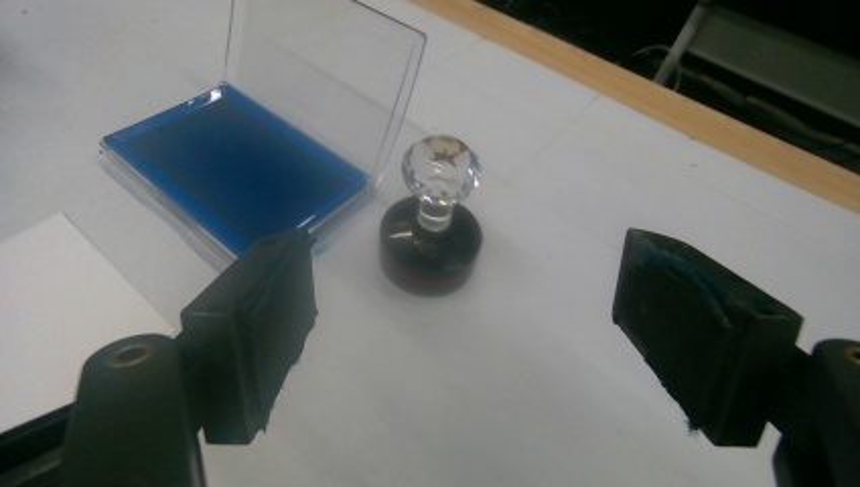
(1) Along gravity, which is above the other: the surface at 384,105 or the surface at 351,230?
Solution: surface at 384,105
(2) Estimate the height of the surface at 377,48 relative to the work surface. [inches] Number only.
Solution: 2.9
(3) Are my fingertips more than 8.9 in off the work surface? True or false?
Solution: false
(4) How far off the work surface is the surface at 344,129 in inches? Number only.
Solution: 1.0
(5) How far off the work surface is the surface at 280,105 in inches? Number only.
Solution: 0.6
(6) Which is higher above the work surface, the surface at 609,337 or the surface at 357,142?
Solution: surface at 357,142
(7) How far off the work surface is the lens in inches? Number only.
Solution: 7.7
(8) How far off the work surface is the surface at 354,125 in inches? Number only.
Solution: 1.2
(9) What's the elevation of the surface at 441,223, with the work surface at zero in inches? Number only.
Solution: 1.3
